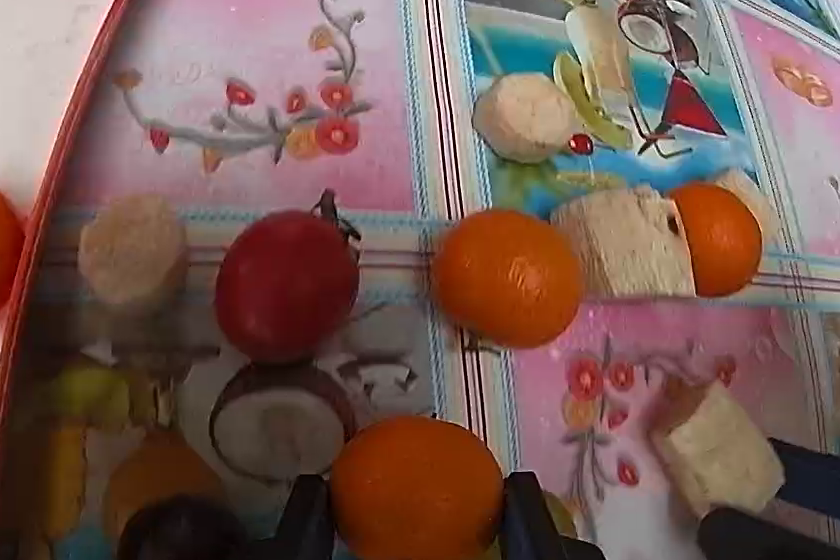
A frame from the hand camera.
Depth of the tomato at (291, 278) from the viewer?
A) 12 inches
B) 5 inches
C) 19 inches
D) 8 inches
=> B
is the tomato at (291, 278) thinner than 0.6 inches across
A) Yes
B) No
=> B
